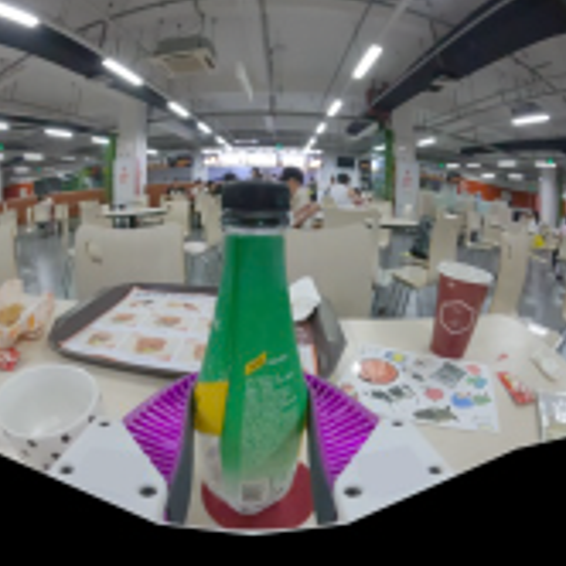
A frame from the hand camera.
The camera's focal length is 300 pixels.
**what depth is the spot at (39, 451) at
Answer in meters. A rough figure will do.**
0.1 meters

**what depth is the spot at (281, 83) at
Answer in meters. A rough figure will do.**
4.8 meters

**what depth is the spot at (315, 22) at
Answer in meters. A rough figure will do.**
2.7 meters

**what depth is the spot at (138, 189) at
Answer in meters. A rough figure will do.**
5.0 meters

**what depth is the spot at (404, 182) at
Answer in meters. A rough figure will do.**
5.7 meters

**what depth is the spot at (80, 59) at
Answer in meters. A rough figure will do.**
2.2 meters

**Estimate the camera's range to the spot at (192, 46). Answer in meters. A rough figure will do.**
2.8 meters

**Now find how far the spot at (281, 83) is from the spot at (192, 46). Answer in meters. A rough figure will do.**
2.5 meters

